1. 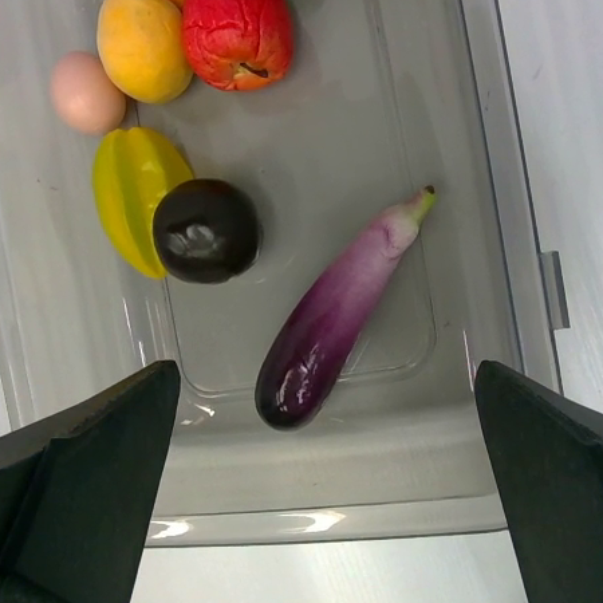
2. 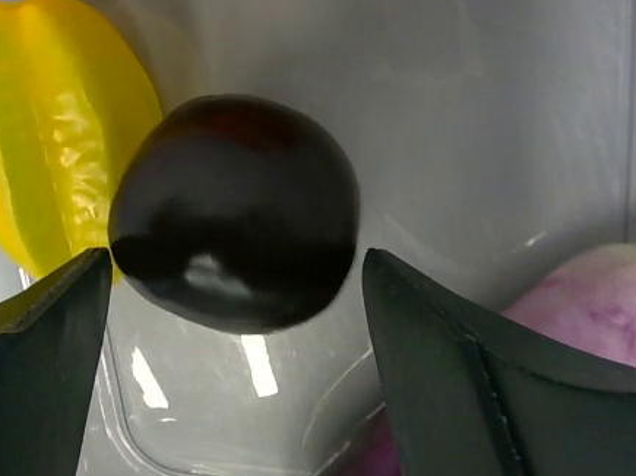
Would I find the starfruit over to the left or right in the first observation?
Left.

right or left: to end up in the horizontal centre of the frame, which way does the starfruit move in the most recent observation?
Right.

